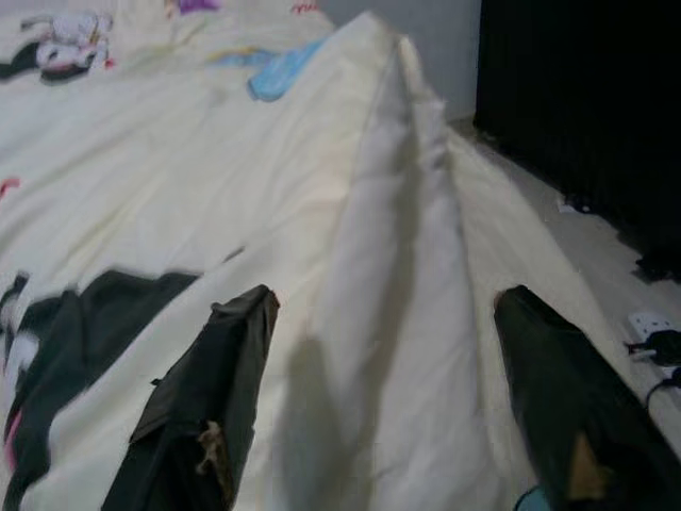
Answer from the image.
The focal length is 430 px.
estimated depth of the quilt @ column 394, row 214:
202 mm
est. distance the spot at column 81, row 476 to the quilt @ column 394, row 214:
166 mm
camera range gap the spot at column 382, row 142 over the spot at column 455, row 417:
59 mm
more remote of the spot at column 81, row 476 and the spot at column 650, row 439:
the spot at column 81, row 476
the spot at column 469, row 439 ↔ the spot at column 382, row 142 distance:
143 mm
distance camera to the spot at column 469, row 369:
177 mm
